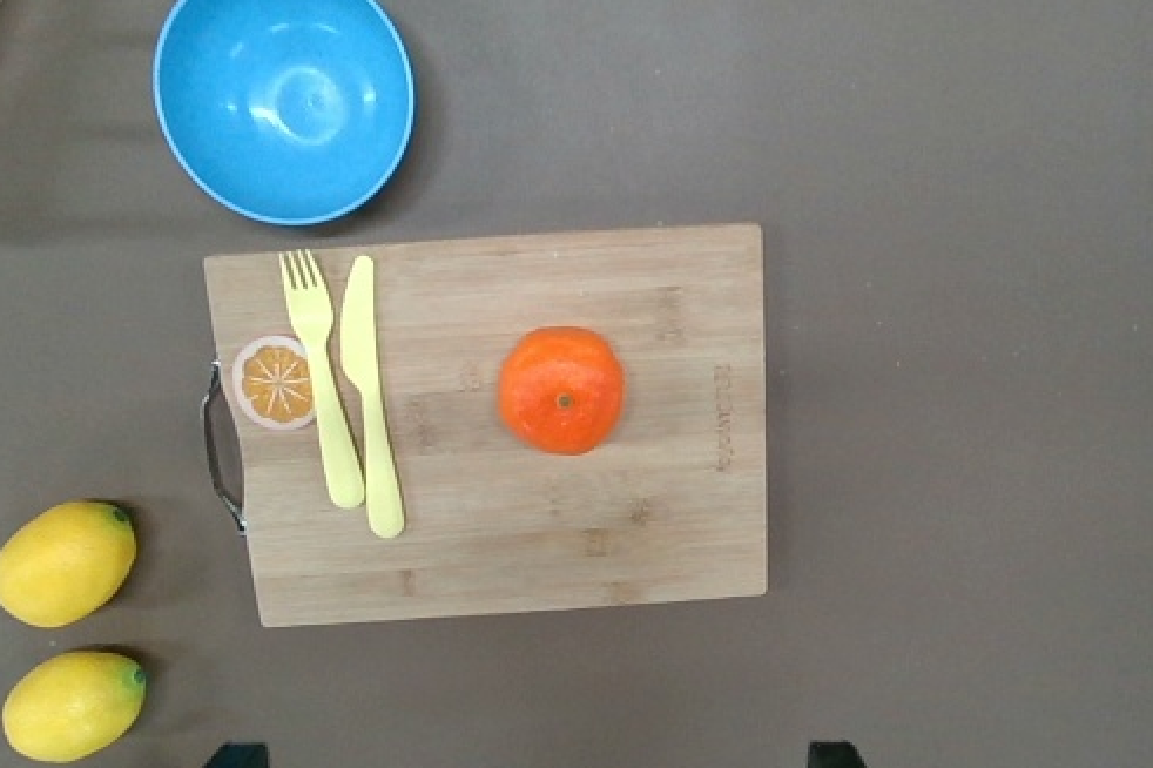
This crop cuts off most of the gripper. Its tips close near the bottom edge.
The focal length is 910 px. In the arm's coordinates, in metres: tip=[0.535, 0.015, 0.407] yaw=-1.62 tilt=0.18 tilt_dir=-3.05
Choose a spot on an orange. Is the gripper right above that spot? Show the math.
Orange: pixel (562, 372)
Spot straight below the gripper: (564, 366)
Gap right in the picture ≈ -0.001 m
Gap up in the picture ≈ -0.003 m
Picture right, in the arm's axes = (cos(yaw), sin(yaw)) = (cos(-1.62), sin(-1.62)) = (-0.049, -0.999)
Picture up, in the arm's axes = (-sin(yaw), cos(yaw)) = (0.999, -0.049)
Move = gap right × picture right + gap up × picture up = -0.001 × (-0.049, -0.999) + (-0.003) × (0.999, -0.049) = (-0.003, 0.001) m
Goal = tip + move = (0.535, 0.015) + (-0.003, 0.001) = (0.532, 0.016) m
Distance to move = √((-0.003)² + 0.001²) = 0.003 m
Lined up (within 0.02 m)? 0.003 < 0.02, so yes
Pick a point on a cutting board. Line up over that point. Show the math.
Cutting board: pixel (646, 520)
Spot straight below the gripper: (564, 366)
Gap right in the picture ≈ 0.050 m
Gap up in the picture ≈ -0.113 m
Picture right, in the arm's axes = (cos(yaw), sin(yaw)) = (cos(-1.62), sin(-1.62)) = (-0.049, -0.999)
Picture up, in the arm's axes = (-sin(yaw), cos(yaw)) = (0.999, -0.049)
Move = gap right × picture right + gap up × picture up = 0.050 × (-0.049, -0.999) + (-0.113) × (0.999, -0.049) = (-0.115, -0.044) m
Goal = tip + move = (0.535, 0.015) + (-0.115, -0.044) = (0.420, -0.029) m
Distance to move = √((-0.115)² + (-0.044)²) = 0.123 m
Lined up to begin with (within 0.02 m)? 0.123 ≥ 0.02, so no
